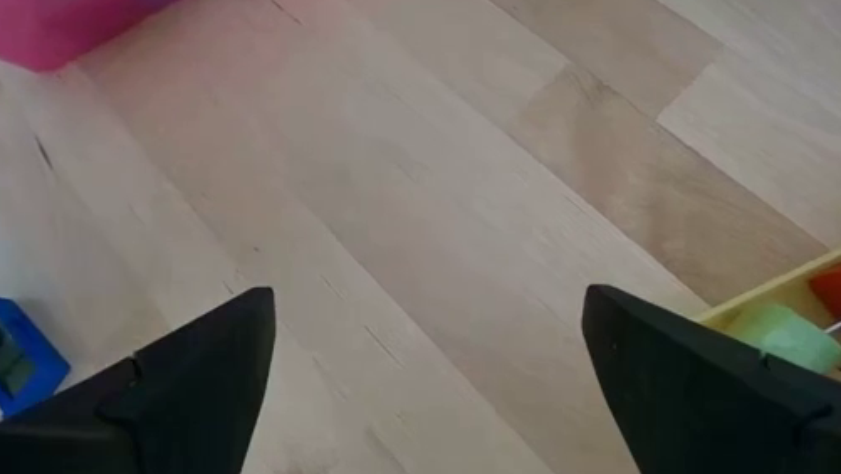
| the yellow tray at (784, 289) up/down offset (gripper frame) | Down: 4 cm. |
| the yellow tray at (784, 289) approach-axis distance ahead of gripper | 9 cm. |
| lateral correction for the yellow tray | Right. |
